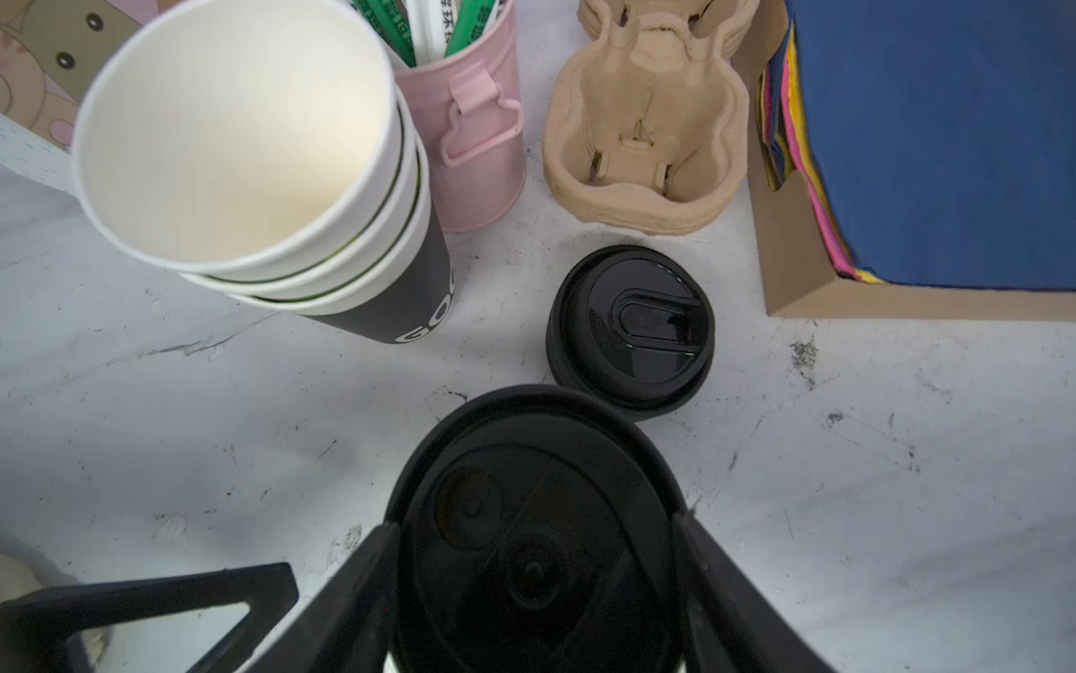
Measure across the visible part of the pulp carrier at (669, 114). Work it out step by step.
Actual size: about 10.4 cm
Endpoints: (549, 105), (747, 120)
Size in the image = sqrt((747 - 549)^2 + (120 - 105)^2) = 199 px
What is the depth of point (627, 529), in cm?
9.3
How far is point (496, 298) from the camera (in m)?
0.240
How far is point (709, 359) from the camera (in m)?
0.191
